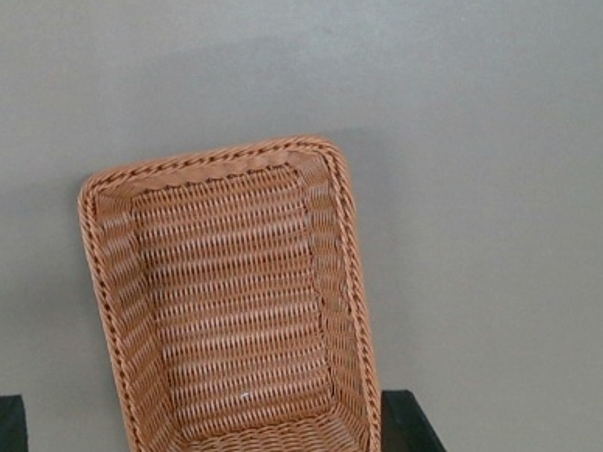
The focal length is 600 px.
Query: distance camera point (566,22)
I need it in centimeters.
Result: 58.5 cm.
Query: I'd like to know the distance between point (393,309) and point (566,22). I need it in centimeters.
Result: 32.6 cm.
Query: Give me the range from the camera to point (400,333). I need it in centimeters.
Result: 64.2 cm.
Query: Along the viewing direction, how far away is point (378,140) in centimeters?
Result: 59.4 cm.
